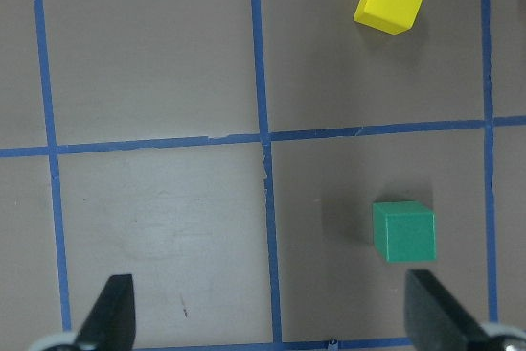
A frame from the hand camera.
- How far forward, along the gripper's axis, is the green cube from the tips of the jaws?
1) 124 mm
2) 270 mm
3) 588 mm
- 2
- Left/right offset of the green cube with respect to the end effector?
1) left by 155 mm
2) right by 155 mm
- 2
